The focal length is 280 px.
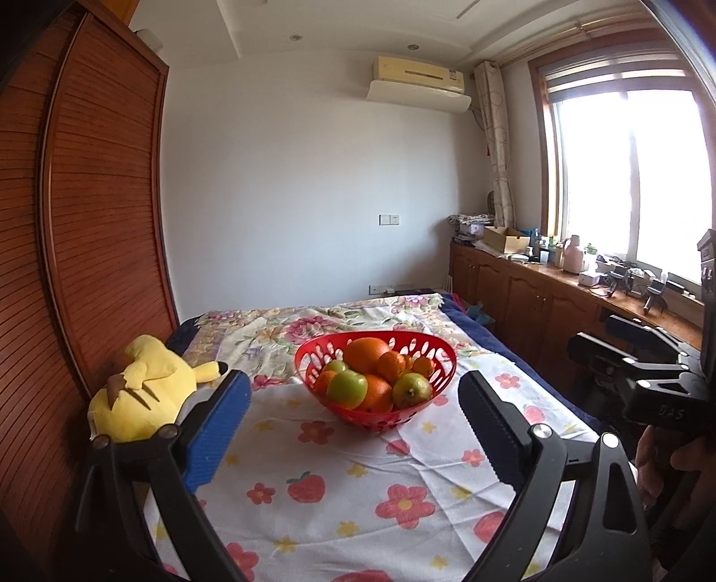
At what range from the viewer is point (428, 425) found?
1.250 feet

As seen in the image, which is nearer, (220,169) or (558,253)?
(558,253)

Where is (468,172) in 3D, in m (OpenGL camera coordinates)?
(1.010, 1.115, -2.136)

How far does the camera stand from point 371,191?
6.750ft

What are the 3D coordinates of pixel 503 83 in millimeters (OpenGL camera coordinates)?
(1263, 1826, -1553)

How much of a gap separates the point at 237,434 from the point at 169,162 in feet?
7.338

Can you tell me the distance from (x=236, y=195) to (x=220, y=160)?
12.54 inches

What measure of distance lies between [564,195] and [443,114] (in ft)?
3.991

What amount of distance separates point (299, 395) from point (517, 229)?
2.137 m

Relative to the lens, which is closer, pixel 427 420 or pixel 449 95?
pixel 427 420

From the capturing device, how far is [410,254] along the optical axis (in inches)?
90.45

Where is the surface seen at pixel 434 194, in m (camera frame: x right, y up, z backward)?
(0.664, 0.866, -2.157)

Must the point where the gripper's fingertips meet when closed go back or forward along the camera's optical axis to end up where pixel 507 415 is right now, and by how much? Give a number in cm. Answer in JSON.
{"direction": "back", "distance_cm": 5.3}

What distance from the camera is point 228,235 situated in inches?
76.92

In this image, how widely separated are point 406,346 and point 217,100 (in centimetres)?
228.2

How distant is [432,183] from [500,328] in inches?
50.82

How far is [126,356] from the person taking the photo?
0.547 metres

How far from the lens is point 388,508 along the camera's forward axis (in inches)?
9.81

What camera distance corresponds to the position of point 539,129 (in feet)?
4.585

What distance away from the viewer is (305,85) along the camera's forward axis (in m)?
1.655

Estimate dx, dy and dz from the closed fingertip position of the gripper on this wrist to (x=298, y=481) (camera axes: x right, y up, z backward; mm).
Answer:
(-73, -199, -156)

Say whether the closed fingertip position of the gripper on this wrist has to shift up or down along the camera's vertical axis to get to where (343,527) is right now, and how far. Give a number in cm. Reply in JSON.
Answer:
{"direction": "down", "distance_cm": 22.0}

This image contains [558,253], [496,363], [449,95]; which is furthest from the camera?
[449,95]

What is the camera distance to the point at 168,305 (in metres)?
1.089

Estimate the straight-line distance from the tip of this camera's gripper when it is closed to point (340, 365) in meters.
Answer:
0.299

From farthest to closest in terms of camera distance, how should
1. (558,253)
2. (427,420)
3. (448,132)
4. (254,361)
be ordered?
(448,132) → (558,253) → (254,361) → (427,420)

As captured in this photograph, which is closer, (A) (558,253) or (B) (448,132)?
(A) (558,253)
